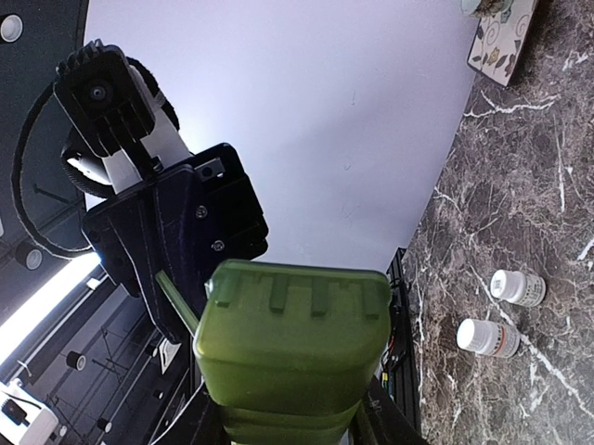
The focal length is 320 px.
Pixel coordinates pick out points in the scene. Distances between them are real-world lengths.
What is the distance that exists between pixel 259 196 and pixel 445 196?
413 millimetres

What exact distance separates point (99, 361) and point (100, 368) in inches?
4.09

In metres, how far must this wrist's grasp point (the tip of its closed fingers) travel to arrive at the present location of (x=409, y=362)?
0.457

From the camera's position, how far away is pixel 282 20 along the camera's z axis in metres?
0.559

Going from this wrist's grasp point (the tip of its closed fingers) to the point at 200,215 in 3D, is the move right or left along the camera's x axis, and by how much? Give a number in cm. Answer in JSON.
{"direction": "left", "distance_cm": 4.5}

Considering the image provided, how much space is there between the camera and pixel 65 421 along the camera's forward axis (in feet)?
8.746

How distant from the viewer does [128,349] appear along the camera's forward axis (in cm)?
406.9

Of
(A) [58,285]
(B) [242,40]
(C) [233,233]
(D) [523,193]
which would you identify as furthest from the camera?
(A) [58,285]

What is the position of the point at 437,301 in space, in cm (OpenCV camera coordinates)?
(23.3, 12.2, 44.9)

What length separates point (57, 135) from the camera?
2.341 meters

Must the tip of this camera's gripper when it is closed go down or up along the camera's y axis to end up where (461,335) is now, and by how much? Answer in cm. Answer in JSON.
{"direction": "down", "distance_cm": 5.2}

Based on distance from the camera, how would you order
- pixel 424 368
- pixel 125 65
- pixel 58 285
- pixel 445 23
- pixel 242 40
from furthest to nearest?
1. pixel 58 285
2. pixel 242 40
3. pixel 445 23
4. pixel 424 368
5. pixel 125 65

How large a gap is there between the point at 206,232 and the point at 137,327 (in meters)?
5.015

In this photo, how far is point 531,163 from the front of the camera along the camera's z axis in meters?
0.285

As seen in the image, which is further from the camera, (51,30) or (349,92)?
(51,30)

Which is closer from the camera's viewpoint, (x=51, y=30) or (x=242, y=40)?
(x=242, y=40)

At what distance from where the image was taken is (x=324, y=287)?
0.061 m

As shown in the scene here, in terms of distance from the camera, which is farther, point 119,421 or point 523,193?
point 119,421

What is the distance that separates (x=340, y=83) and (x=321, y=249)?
1.288 feet

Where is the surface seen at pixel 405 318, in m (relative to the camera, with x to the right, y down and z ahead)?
(0.219, 0.178, 0.551)

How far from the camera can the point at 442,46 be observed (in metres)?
0.512

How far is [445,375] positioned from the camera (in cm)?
34.4

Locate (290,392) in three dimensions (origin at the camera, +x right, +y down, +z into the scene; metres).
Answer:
(0.000, 0.032, 0.055)

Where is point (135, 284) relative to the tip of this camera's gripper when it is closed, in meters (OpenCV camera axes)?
(-0.094, -0.015, 0.084)

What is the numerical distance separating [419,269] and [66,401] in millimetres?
4213

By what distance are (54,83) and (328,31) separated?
582 mm

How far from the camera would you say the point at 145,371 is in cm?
421.2
